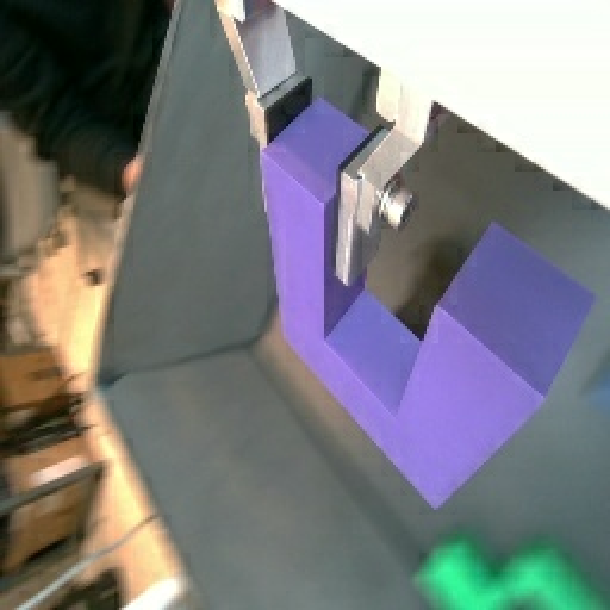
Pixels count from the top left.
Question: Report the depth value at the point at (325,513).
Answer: 45.0 centimeters or so.

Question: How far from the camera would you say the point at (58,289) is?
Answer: I'd estimate 298.3 centimeters.

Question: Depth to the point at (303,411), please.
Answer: Depth: 50.9 centimeters.

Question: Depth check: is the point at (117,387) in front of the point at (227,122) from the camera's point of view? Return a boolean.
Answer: false

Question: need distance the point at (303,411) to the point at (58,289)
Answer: Estimated: 315.5 centimeters.

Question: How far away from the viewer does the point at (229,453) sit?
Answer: The point at (229,453) sits about 48.9 centimeters away.

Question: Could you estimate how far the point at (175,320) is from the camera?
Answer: The camera is 52.6 centimeters from the point at (175,320).

